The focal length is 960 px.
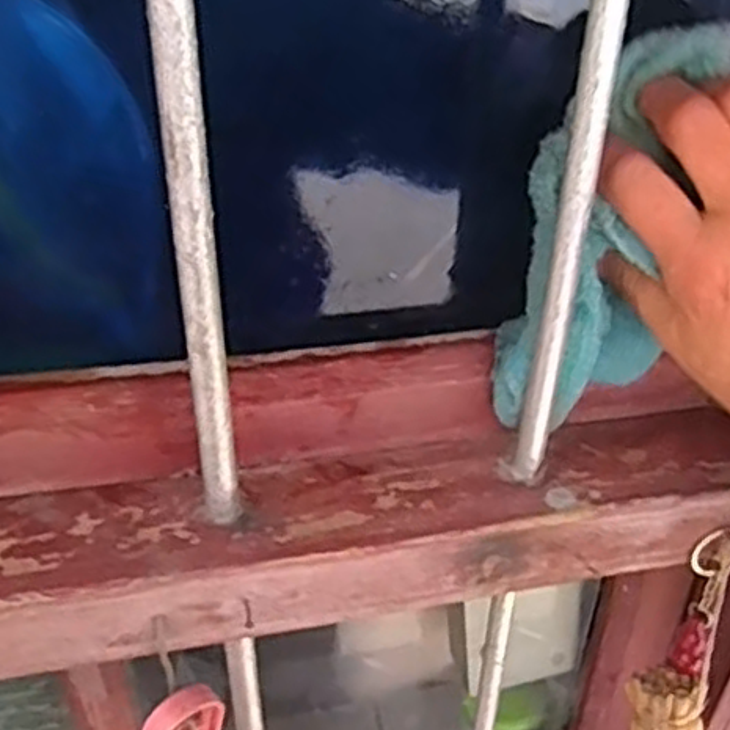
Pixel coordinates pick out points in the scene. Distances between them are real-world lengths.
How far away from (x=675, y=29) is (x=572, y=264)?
0.091 m

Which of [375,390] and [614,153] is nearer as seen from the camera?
[614,153]

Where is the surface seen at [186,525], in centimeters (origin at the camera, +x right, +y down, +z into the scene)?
(-7.0, 6.4, 38.6)

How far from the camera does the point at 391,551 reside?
380mm

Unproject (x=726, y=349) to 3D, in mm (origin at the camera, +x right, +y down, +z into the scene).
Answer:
(130, -6, 340)

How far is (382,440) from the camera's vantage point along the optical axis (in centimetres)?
42.3

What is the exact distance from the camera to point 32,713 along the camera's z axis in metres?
0.516

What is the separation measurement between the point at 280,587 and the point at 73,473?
9.7cm

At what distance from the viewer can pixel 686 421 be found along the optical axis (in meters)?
0.442

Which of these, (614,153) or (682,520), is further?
(682,520)

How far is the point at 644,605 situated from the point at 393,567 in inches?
8.91

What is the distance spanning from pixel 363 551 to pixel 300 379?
7.7cm

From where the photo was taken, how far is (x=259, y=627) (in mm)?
388

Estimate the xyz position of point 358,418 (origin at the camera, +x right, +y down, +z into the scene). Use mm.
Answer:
(-2, 24, 414)

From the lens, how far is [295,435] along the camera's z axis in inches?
16.14

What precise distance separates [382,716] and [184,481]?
0.359m

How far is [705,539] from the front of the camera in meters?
0.419

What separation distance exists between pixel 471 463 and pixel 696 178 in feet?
0.492

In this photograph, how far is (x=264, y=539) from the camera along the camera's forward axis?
379 mm

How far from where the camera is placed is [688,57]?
35.3cm
